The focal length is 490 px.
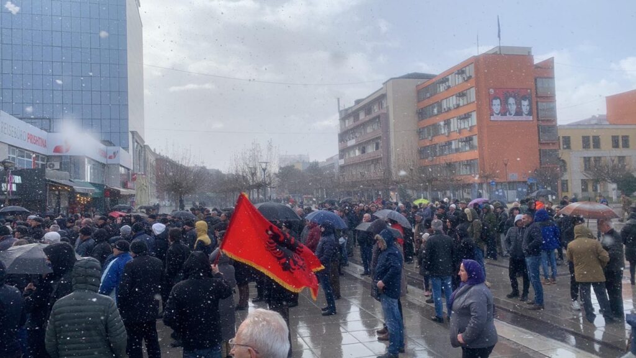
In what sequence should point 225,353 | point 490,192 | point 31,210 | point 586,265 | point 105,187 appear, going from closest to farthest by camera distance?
point 225,353
point 586,265
point 31,210
point 105,187
point 490,192

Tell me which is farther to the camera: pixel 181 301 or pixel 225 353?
pixel 225 353

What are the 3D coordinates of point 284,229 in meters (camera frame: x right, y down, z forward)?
(-0.54, 0.81, 7.82)

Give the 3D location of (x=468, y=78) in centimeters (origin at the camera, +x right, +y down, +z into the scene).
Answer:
(1647, -1104, 5309)

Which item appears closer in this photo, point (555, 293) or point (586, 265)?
point (586, 265)

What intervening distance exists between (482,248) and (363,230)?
295 cm

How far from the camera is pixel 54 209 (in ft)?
71.4

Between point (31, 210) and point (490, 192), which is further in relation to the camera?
point (490, 192)

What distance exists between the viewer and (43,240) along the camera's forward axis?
8.45 m

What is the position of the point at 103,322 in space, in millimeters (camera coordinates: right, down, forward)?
(-1771, 1182, 4008)

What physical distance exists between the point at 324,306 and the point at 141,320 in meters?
4.79

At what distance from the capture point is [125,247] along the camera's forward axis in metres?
6.07

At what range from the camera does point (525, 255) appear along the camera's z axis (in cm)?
902

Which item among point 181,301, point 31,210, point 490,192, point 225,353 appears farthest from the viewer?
point 490,192

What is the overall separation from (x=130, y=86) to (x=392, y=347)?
70871mm

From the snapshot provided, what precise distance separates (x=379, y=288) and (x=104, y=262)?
4324mm

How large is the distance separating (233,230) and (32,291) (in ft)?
7.38

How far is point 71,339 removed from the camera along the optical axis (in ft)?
12.9

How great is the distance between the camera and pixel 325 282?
8.88 metres

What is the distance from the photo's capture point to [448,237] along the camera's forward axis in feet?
27.5

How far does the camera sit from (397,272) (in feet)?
21.3

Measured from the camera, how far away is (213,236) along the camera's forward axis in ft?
34.6

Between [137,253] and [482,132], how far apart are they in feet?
167
